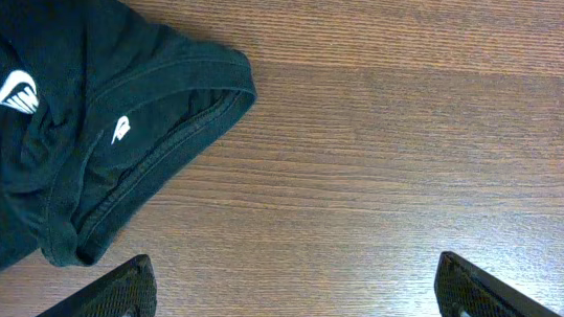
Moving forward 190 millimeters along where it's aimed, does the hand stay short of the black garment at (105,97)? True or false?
false

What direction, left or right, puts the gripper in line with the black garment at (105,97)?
left

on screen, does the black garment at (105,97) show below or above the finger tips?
above

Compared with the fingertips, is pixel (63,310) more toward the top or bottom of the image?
bottom

